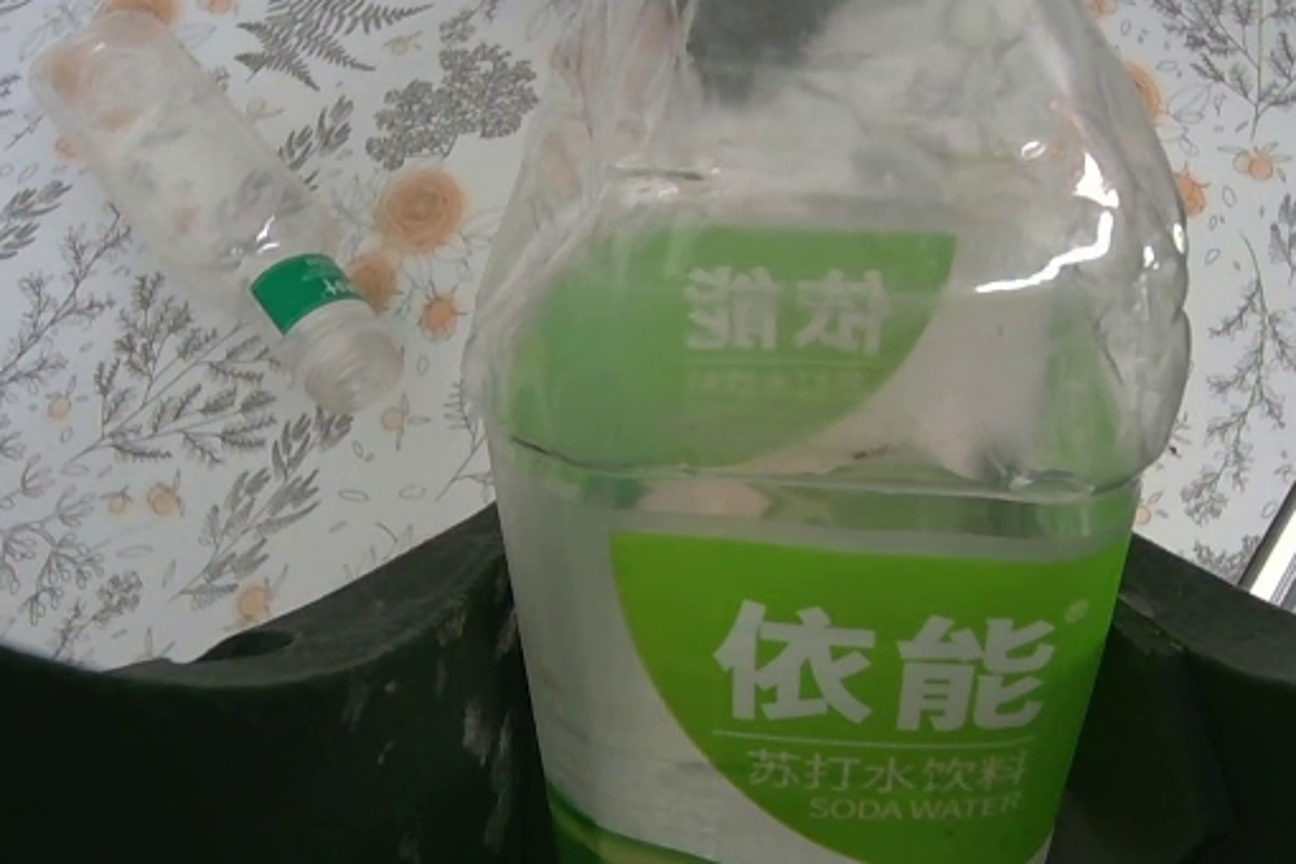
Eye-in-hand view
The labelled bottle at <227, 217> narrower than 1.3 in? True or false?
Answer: false
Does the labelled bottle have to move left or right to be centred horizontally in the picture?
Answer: right
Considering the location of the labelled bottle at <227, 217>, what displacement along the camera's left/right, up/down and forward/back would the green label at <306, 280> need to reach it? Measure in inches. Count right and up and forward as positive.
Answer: [-1.7, 1.1, 0.7]
